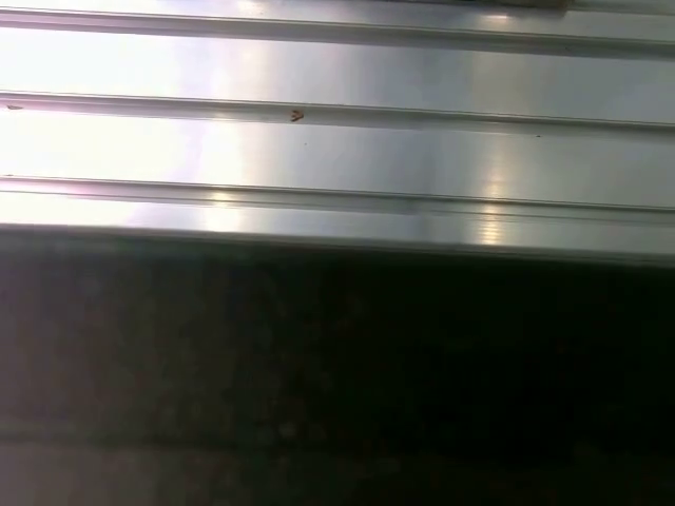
> Can you tell how far the point at column 643, row 207 is from the camera? Tell me briefly.
19.8 cm, roughly.
> is the camera less than 10 cm away from the point at column 418, row 196
No.
> How far into the scene is the point at column 300, row 22, counting from the camera? Tell me briefly.
Somewhere near 19.8 cm.
> 10 cm — is the point at column 195, row 162 closer than that to the camera?
No.
